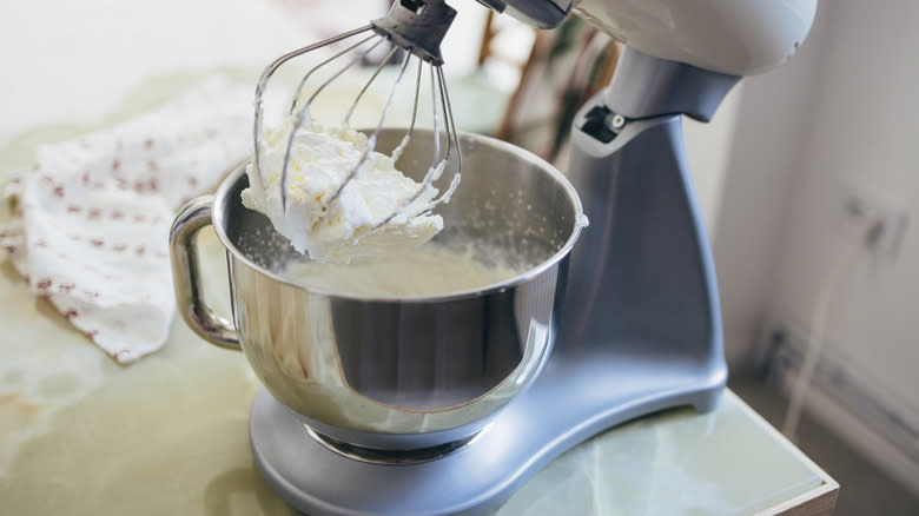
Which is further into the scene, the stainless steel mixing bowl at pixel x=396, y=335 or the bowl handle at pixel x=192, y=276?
bowl handle
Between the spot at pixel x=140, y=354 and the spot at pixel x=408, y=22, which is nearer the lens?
spot at pixel x=408, y=22
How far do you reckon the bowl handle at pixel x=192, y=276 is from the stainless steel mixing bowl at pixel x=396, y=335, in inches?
7.7
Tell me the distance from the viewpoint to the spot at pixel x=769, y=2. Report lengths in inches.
27.2
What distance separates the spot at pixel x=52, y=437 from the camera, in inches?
30.9
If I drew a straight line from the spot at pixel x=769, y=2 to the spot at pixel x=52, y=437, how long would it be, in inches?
22.3
